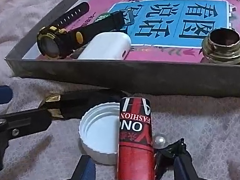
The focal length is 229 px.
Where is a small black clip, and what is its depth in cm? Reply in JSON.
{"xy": [171, 151], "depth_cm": 15.1}
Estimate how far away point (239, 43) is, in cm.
15.5
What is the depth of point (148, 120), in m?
0.16
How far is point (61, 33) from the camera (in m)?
0.23
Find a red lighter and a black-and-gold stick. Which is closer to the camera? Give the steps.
Red lighter: at (136, 147), depth: about 14.6 cm
Black-and-gold stick: at (71, 104), depth: about 20.0 cm
Comparison: 14.6 < 20.0
Closer: red lighter
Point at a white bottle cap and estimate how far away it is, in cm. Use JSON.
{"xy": [99, 132], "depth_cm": 17.7}
